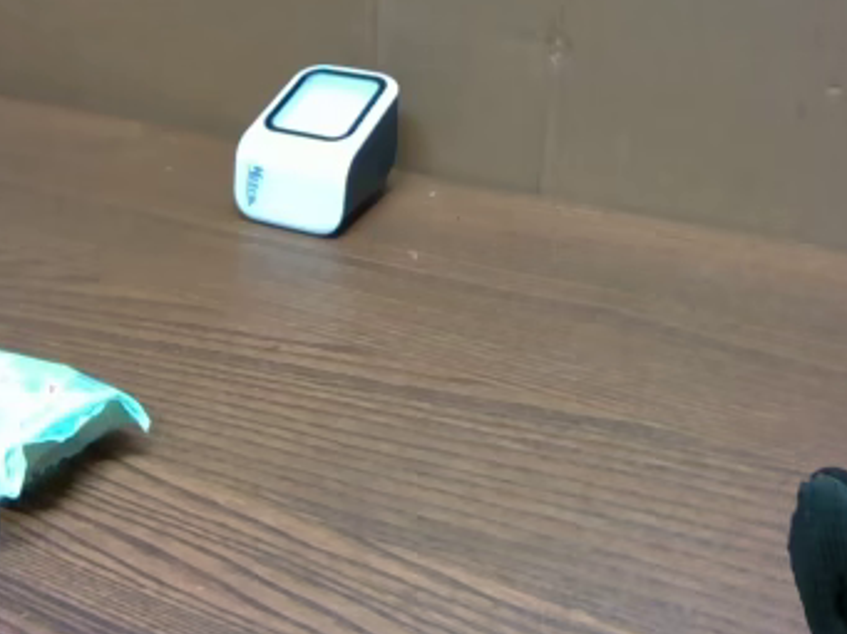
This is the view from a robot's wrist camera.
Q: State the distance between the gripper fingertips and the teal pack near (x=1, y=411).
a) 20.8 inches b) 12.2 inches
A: b)
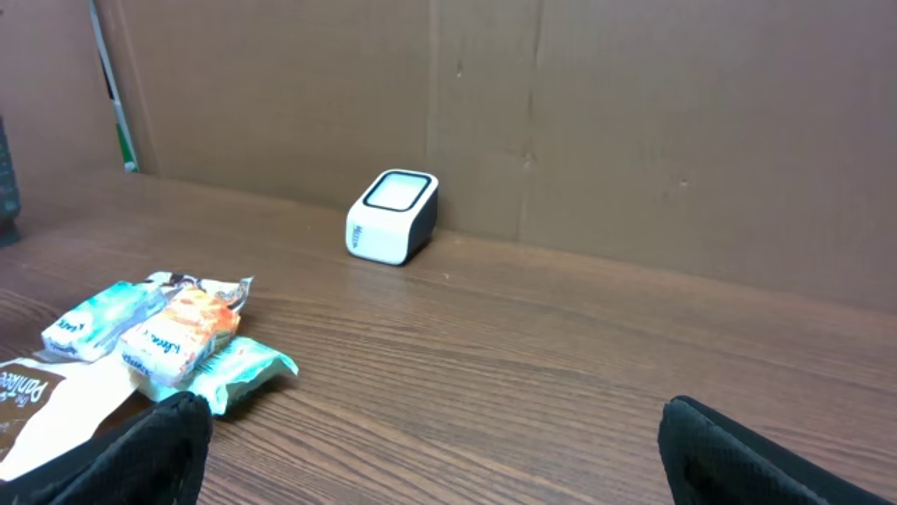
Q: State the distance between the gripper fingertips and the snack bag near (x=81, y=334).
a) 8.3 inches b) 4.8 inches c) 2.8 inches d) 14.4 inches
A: d)
